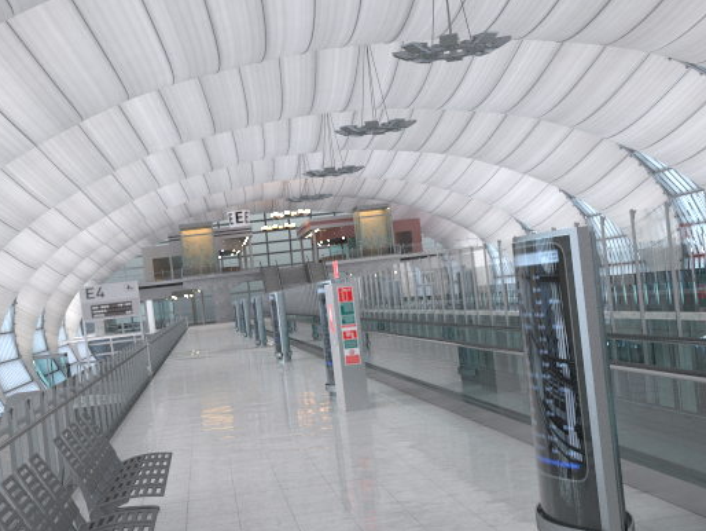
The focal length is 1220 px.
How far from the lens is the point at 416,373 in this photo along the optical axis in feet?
60.7

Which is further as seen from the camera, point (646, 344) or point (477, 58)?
point (477, 58)

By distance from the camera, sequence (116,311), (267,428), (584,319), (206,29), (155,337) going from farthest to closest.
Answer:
(206,29), (155,337), (116,311), (267,428), (584,319)

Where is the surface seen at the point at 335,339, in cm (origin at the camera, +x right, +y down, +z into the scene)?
(-25, 104, 1722)

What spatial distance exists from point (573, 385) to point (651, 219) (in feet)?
20.8

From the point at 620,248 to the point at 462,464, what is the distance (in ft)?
12.2

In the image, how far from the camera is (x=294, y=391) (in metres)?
21.9

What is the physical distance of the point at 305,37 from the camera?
48513 mm

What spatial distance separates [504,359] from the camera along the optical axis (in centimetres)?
1298

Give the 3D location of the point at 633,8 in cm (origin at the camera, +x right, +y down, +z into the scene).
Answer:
(1097, -1000, 4840)

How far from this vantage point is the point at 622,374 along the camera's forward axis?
30.7ft

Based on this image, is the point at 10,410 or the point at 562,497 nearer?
the point at 562,497

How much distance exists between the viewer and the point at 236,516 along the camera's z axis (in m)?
9.60

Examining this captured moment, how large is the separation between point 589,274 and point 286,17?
1606 inches

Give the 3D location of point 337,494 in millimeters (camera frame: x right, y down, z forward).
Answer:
(-133, 1916, 10148)

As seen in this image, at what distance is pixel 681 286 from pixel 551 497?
556cm

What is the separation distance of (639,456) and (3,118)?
129 feet

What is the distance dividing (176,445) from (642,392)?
772cm

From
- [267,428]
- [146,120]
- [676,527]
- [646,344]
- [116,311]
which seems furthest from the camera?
[146,120]

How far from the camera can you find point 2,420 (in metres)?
9.07

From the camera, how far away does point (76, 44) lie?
4327 centimetres

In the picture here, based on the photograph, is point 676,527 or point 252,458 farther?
point 252,458

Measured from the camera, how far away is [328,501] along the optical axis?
9.85 m
